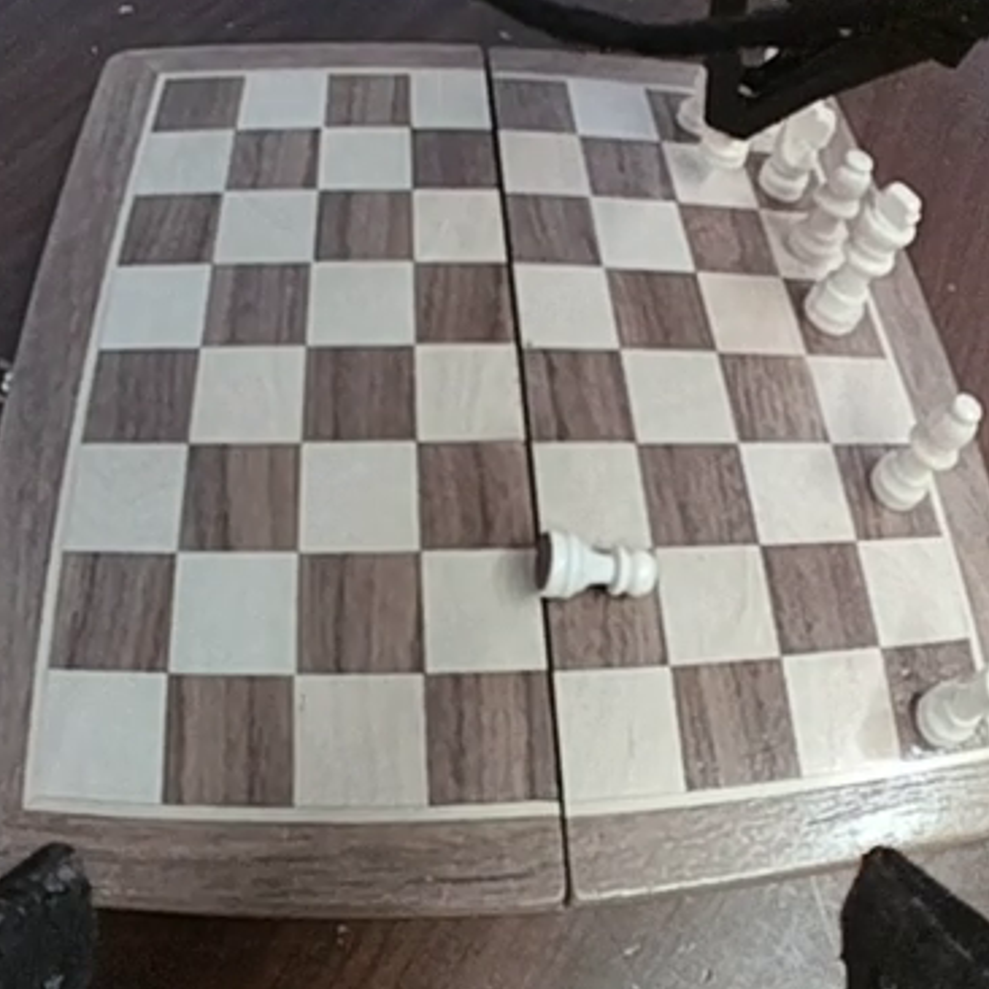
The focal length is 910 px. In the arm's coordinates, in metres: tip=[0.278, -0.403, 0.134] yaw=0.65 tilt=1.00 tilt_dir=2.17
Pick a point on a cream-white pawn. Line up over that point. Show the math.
Cream-white pawn: pixel (903, 474)
Where the gripper would land: (433, 941)
Offset right in the image ≈ 0.125 m
Offset up in the image ≈ 0.113 m
Image right, in the arm's axes = (cos(yaw), sin(yaw)) = (cos(0.65), sin(0.65)) = (0.796, 0.605)
Image up, in the arm's axes = (-sin(yaw), cos(yaw)) = (-0.605, 0.796)
Move = offset right × image right + offset up × image up = 0.125 × (0.796, 0.605) + 0.113 × (-0.605, 0.796) = (0.031, 0.166) m
New position = tip + move = (0.278, -0.403) + (0.031, 0.166) = (0.309, -0.237) m
Distance to move = √(0.031² + 0.166²) = 0.169 m
Lined up to begin with (within 0.02 m)? 0.169 ≥ 0.02, so no
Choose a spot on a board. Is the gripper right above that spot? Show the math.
Board: pixel (387, 312)
Where the gripper would land: (433, 941)
Offset right in the image ≈ -0.018 m
Offset up in the image ≈ 0.163 m
Image right, in the arm's axes = (cos(yaw), sin(yaw)) = (cos(0.65), sin(0.65)) = (0.796, 0.605)
Image up, in the arm's axes = (-sin(yaw), cos(yaw)) = (-0.605, 0.796)
Move = offset right × image right + offset up × image up = -0.018 × (0.796, 0.605) + 0.163 × (-0.605, 0.796) = (-0.113, 0.119) m
New position = tip + move = (0.278, -0.403) + (-0.113, 0.119) = (0.165, -0.284) m
Distance to move = √((-0.113)² + 0.119²) = 0.164 m
Lined up (within 0.02 m)? 0.164 ≥ 0.02, so no
